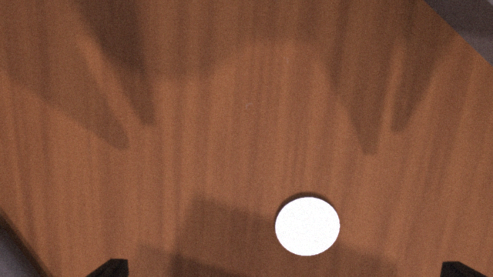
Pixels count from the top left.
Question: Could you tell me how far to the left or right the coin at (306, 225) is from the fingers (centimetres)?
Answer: Right: 1.2 cm.

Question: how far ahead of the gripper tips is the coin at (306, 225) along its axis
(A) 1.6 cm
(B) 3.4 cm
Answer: B

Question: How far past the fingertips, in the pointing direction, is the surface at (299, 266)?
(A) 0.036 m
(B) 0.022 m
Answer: A

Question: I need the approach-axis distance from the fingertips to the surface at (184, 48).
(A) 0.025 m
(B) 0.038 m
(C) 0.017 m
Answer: B

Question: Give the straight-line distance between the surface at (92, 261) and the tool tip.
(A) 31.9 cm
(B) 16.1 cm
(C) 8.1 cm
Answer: C

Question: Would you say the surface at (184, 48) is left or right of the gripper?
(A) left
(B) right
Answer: A

